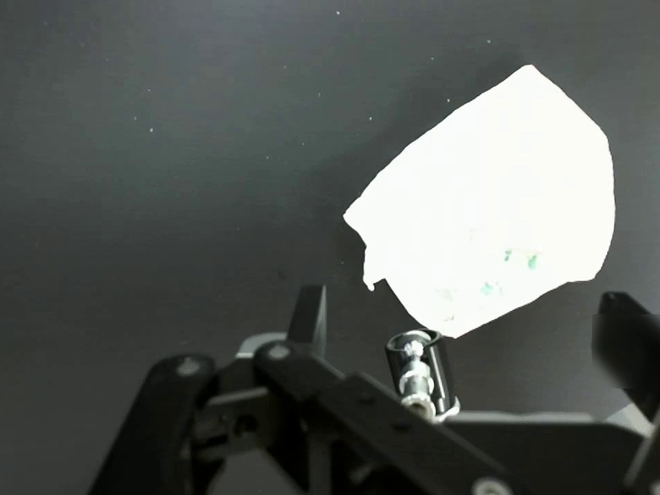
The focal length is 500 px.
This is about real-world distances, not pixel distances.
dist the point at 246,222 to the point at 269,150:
63 millimetres
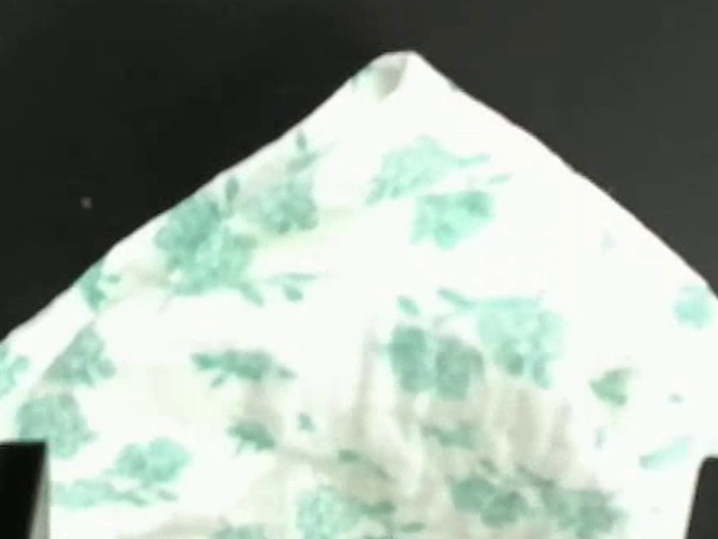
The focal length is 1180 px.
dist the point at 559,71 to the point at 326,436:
73 millimetres
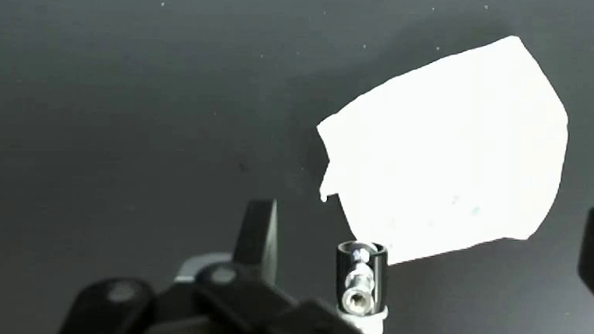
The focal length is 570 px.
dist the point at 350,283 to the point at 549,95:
233 millimetres
